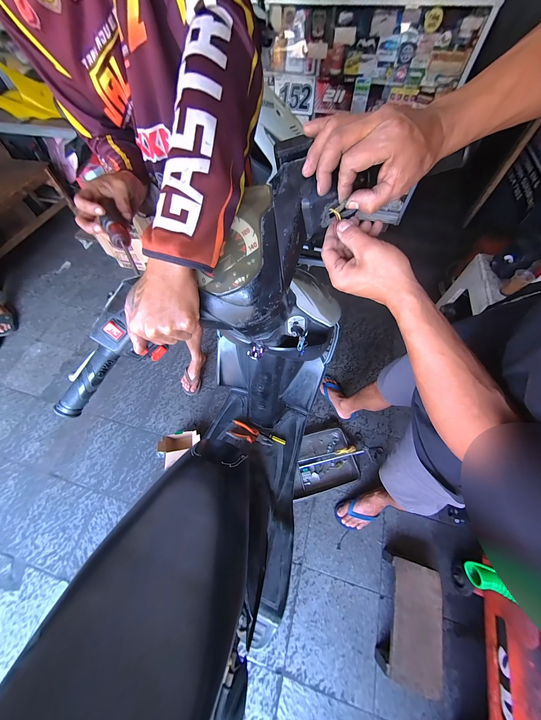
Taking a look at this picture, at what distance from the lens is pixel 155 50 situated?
1.151 ft

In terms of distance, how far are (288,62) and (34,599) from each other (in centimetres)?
262.2

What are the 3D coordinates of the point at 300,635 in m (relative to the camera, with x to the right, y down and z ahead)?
(0.102, 0.951, 0.823)

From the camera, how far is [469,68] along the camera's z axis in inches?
42.55

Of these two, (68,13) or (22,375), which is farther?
(22,375)

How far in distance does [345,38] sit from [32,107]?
1.937 meters

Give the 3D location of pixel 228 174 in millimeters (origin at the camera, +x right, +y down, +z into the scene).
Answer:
(-47, -207, 266)

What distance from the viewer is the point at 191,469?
0.420 meters

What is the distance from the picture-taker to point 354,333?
1.409m

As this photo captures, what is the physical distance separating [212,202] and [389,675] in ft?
4.342

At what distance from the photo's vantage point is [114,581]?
0.361 meters

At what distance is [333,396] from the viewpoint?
1.169 metres

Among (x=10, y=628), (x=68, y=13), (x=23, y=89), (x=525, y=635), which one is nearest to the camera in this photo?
(x=68, y=13)

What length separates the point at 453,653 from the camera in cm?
79.9

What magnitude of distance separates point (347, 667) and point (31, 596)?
45.18 inches

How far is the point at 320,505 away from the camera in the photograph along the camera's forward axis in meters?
1.012

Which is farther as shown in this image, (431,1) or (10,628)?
(431,1)

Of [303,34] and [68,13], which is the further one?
[303,34]

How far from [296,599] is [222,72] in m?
1.328

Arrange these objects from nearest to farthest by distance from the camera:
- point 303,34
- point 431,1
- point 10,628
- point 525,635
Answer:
point 525,635 → point 10,628 → point 431,1 → point 303,34

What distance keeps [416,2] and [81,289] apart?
224.0 cm

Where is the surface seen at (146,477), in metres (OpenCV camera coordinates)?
(-0.556, 0.526, 1.069)

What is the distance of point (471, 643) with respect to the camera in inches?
31.94
